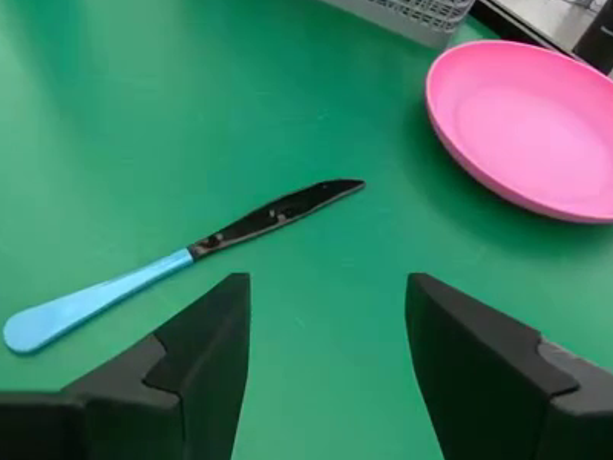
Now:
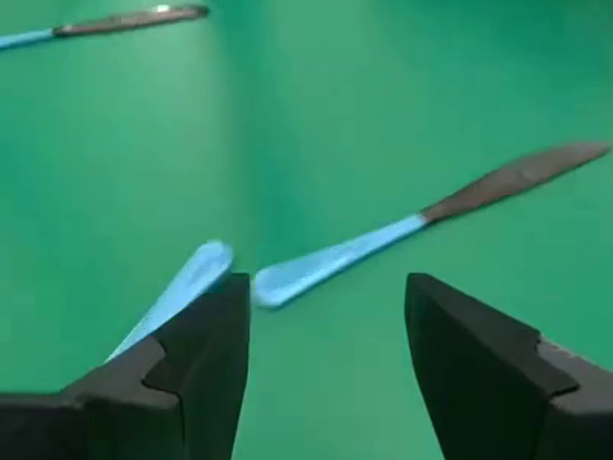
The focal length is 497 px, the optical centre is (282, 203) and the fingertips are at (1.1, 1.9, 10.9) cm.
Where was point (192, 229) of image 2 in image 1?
out of view
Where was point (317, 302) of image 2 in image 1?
[75, 347]
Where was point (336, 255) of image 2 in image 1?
[100, 294]
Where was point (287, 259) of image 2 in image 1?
[46, 301]
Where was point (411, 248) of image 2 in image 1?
[180, 284]
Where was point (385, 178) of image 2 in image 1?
[158, 214]
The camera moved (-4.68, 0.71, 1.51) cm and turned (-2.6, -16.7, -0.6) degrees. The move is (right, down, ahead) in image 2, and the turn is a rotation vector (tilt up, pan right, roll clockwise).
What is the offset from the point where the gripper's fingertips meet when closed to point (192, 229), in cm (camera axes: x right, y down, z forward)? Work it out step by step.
In image 1: out of view, so can't triangulate
Estimated depth: about 29.0 cm
Right of the camera = (x - centre x) * depth / focal length = (192 - 282) * 29.0 / 497 = -5.3 cm
Down from the camera = (y - centre y) * depth / focal length = (229 - 203) * 29.0 / 497 = 1.5 cm
Offset = (right, down, depth) - fingertips = (-5.3, 1.5, 29.0) - (1.1, 1.9, 10.9) = (-6.4, -0.4, 18.1) cm
Is that point where the fingertips would close? no
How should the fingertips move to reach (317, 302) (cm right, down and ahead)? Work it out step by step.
In image 1: (75, 347)
Lens distortion: small
Without the rotation = (75, 347) rotated by (2.6, 16.7, 0.6) degrees = (231, 312)
Shift in x = 231 - 317 = -86 px
Pixels from centre = 231 - 282 = -51 px
Depth = (focal length * move right - pixels from centre * move ahead) / shift = (497 * (-4.68) - (-51) * 1.51) / (-86) = (-2325.96 - (-77.01)) / (-86) = -2248.95 / (-86) = 26.2 cm
Right of the camera = (x - centre x) * depth / focal length = (317 - 282) * 26.2 / 497 = 1.8 cm
Down from the camera = (y - centre y) * depth / focal length = (302 - 203) * 26.2 / 497 = 5.2 cm
Offset = (right, down, depth) - fingertips = (1.8, 5.2, 26.2) - (1.1, 1.9, 10.9) = (0.7, 3.3, 15.3) cm
Is that point where the fingertips would close? no
